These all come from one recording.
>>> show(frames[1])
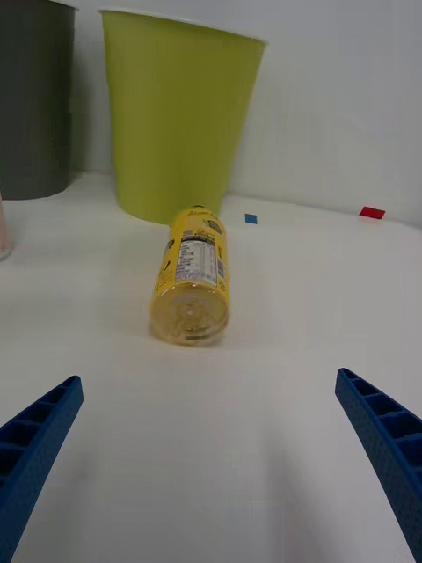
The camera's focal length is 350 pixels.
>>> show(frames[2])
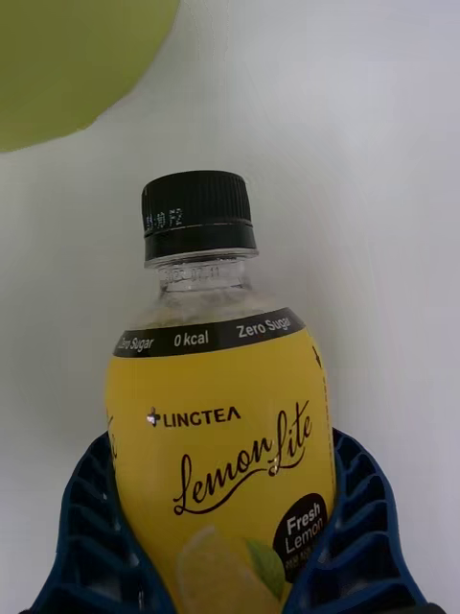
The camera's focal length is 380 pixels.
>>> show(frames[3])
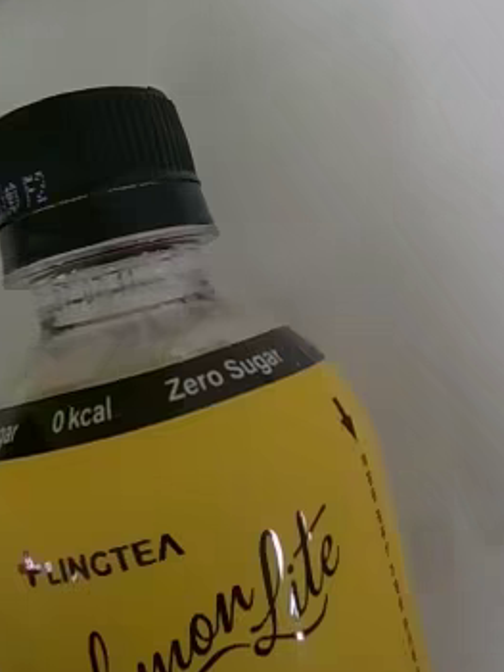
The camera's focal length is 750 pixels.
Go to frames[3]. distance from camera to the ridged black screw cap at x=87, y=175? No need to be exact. 10 centimetres
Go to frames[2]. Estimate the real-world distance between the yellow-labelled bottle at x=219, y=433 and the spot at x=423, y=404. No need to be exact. 9 centimetres
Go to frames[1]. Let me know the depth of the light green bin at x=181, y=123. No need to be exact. 40 centimetres
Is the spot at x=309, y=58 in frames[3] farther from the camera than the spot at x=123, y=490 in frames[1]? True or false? false
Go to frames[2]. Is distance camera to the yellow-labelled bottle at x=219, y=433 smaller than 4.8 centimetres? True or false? false
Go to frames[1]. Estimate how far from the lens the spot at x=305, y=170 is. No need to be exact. 61 centimetres
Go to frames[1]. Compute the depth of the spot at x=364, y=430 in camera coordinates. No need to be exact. 12 centimetres
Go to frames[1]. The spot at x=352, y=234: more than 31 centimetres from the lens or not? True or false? true
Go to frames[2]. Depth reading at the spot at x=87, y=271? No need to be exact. 14 centimetres
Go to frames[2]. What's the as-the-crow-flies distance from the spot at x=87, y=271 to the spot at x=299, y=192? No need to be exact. 8 centimetres
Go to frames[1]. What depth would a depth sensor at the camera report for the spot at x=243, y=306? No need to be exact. 35 centimetres
